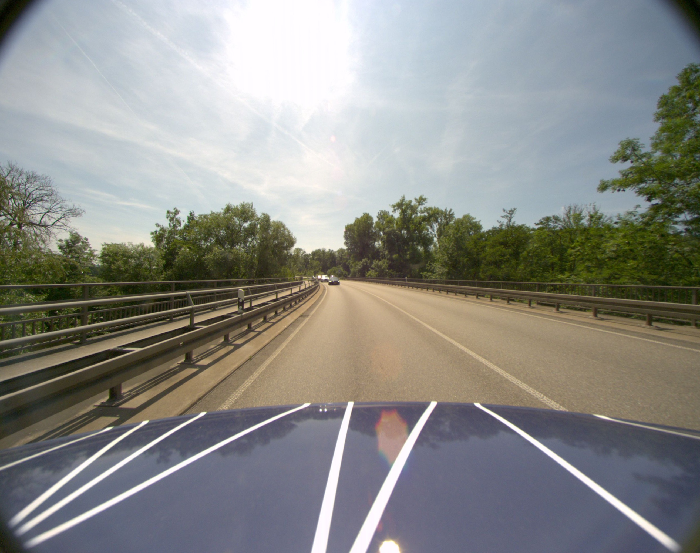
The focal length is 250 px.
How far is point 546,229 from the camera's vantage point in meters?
48.5

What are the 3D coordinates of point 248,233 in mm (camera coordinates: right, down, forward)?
(-15305, -6708, 36443)

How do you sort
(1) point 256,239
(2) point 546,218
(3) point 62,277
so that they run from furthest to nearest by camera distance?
(2) point 546,218 > (1) point 256,239 > (3) point 62,277

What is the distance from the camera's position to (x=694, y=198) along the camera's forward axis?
1102 centimetres

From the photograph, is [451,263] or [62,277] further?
[451,263]

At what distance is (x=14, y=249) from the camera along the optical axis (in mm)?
8418

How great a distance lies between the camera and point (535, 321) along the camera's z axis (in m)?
8.13

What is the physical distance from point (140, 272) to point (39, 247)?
25.9 metres

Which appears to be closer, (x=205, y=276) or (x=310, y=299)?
(x=310, y=299)

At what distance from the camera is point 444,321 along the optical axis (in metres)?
8.54

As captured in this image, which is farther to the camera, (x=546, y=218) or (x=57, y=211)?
(x=546, y=218)

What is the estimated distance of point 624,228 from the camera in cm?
1283

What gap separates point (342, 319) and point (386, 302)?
19.8 ft

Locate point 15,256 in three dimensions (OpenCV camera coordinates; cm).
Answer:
(-1165, -78, 852)

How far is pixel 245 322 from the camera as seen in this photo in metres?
5.73

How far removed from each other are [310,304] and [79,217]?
53.2 metres

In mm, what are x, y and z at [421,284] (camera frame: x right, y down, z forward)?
(6472, 497, 22678)

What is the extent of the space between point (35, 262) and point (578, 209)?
73.3 meters

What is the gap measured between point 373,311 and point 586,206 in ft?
208

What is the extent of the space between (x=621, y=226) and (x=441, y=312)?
1142 cm

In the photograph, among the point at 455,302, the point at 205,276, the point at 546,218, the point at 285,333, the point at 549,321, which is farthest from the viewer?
the point at 546,218

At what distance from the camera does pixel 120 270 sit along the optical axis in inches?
1115

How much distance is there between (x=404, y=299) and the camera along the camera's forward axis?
16.4m
